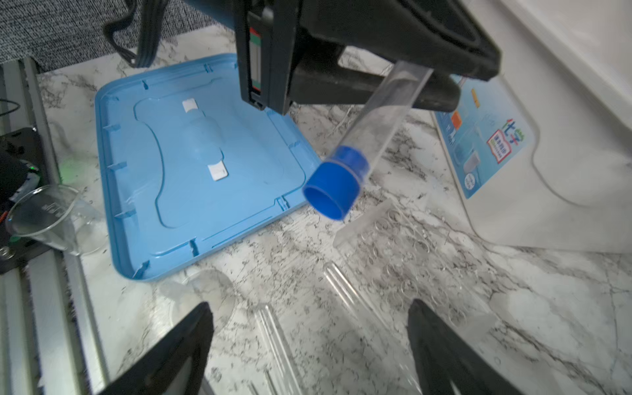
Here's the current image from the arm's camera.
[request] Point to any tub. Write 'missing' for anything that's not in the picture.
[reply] <563, 171>
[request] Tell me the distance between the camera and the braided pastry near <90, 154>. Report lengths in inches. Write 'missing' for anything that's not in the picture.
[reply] missing
